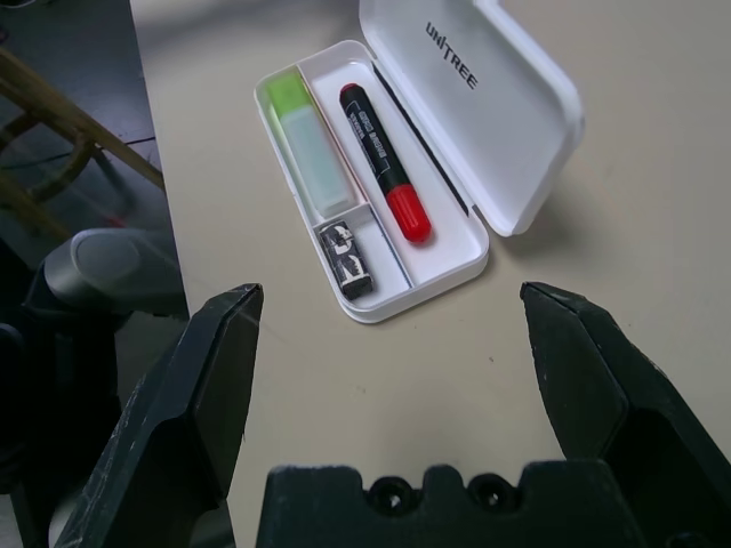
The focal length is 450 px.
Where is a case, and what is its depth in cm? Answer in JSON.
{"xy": [481, 114], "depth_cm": 23.9}
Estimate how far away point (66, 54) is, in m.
1.722
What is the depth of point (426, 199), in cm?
26.5
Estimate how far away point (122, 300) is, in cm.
44.2
